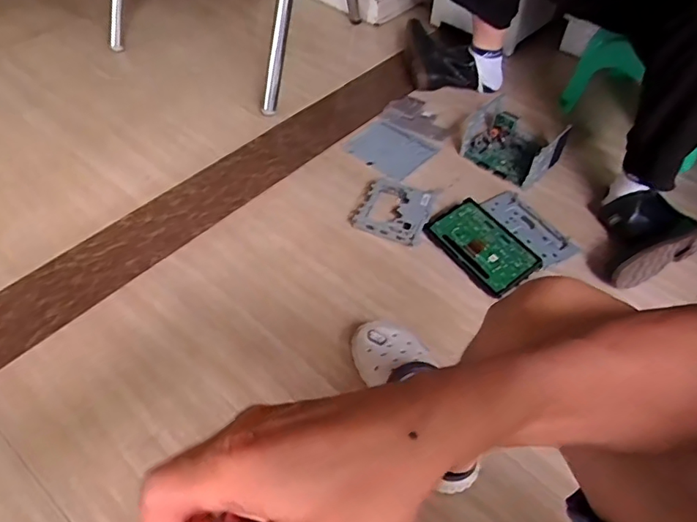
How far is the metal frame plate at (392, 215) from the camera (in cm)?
112.2
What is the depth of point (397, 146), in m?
1.243
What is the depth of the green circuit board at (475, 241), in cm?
106.2
